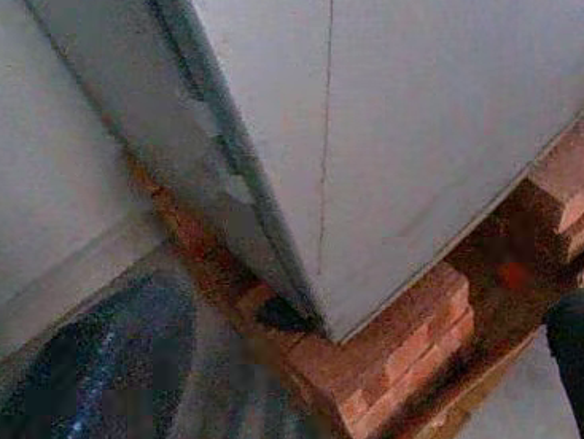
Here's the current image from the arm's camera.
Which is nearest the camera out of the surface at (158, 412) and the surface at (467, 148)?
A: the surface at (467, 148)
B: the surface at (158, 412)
B
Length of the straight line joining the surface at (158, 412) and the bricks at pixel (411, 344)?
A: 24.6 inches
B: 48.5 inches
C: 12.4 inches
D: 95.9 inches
A
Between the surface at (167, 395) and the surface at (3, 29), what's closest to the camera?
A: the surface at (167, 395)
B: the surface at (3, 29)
A
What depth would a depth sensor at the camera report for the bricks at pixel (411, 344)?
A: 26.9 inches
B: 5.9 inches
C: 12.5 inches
A
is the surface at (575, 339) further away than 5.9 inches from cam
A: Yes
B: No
B
